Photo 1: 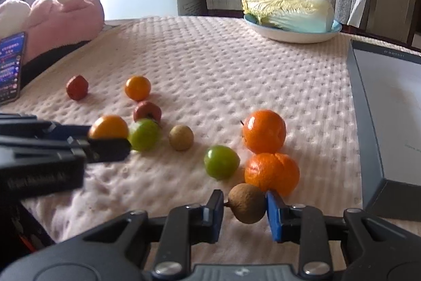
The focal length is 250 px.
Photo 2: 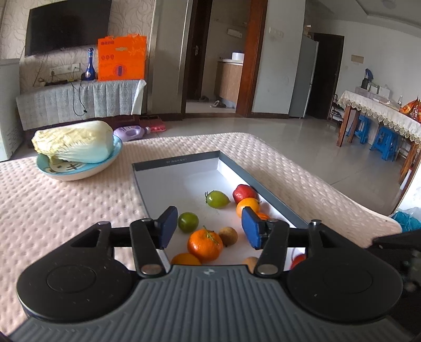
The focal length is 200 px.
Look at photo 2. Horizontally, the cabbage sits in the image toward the left.
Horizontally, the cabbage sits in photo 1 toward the right.
